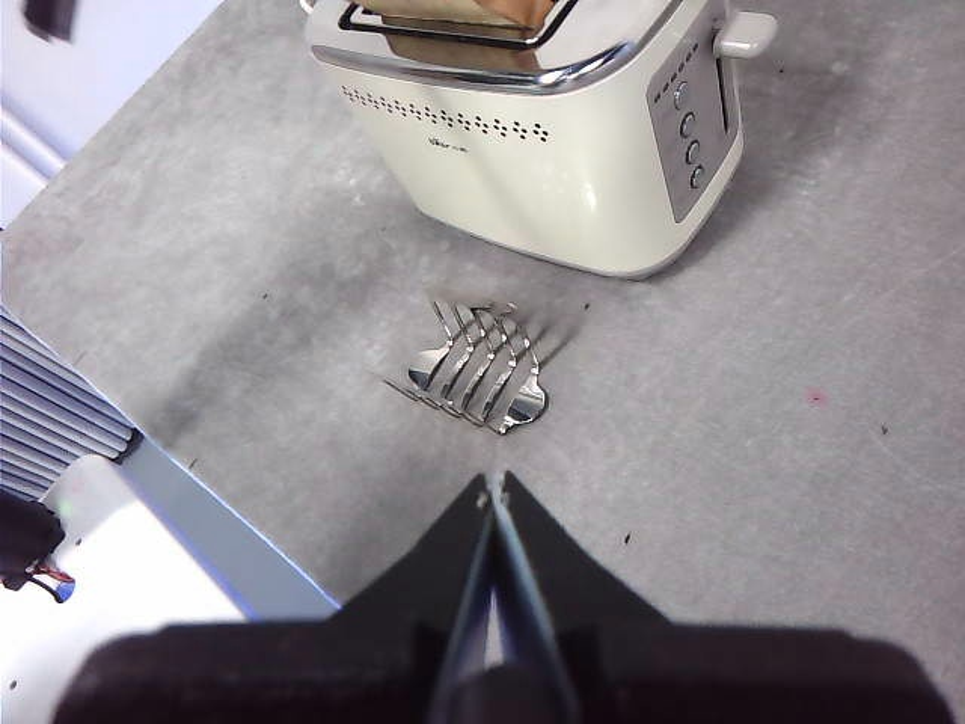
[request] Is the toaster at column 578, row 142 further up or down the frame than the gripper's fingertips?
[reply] up
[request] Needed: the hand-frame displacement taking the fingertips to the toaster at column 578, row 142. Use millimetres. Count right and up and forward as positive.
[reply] (43, 50, 265)
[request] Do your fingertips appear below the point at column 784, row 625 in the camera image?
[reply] no
